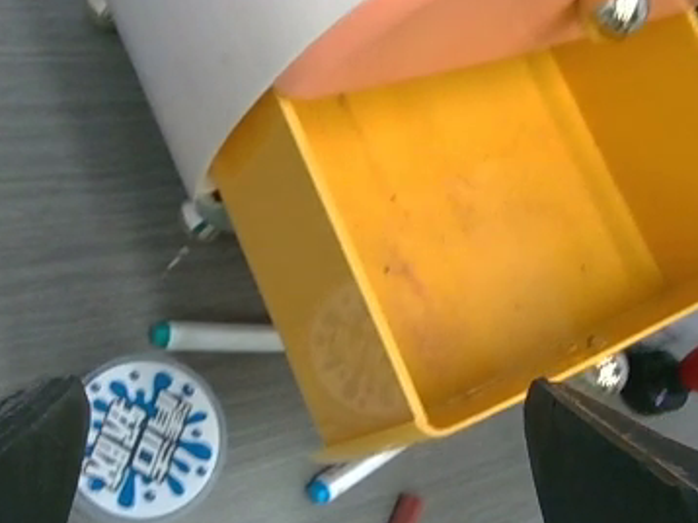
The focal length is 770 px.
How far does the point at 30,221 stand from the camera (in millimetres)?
355

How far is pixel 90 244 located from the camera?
365 mm

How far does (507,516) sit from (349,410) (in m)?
0.21

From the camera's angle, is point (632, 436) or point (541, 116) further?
point (541, 116)

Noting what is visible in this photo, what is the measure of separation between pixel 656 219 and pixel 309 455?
0.21 meters

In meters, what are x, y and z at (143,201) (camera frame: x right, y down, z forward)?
(-0.104, -0.030, 0.384)

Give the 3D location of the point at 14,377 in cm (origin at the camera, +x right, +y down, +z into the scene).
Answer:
(-14.8, 5.1, 33.0)

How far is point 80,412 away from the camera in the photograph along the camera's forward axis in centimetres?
14.5

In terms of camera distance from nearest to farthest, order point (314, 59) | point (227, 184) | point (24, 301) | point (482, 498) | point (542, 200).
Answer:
point (314, 59) → point (227, 184) → point (24, 301) → point (542, 200) → point (482, 498)

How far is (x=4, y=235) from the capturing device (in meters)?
0.35

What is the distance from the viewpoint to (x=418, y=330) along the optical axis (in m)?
0.31

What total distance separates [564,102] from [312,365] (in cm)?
21.5

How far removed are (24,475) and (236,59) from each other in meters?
0.15

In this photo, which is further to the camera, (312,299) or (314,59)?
(312,299)

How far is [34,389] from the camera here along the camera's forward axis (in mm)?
128

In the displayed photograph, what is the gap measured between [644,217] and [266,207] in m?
0.21

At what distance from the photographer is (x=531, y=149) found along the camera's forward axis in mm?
375

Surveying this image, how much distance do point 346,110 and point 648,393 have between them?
0.27m

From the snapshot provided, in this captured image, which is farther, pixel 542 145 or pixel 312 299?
pixel 542 145

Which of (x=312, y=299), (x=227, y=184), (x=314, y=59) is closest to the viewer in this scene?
(x=314, y=59)

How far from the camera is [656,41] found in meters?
0.36

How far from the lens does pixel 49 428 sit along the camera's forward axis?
12.6 centimetres

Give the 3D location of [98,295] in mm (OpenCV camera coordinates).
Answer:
(-119, 16, 359)
